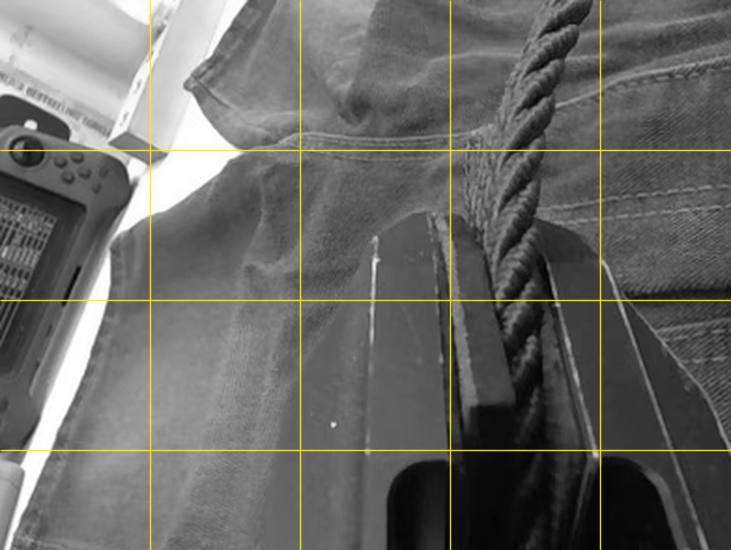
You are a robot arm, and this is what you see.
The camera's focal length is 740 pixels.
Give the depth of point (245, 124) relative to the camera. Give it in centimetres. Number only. 41.7
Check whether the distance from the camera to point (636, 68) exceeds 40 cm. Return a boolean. false
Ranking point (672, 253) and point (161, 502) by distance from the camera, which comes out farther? point (161, 502)
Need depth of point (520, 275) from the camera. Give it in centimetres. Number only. 7.0
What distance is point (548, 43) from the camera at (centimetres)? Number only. 7.8
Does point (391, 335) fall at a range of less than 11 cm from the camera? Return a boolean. true
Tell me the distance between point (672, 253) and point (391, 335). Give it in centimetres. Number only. 13.3
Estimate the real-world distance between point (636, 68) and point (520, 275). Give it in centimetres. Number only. 16.8
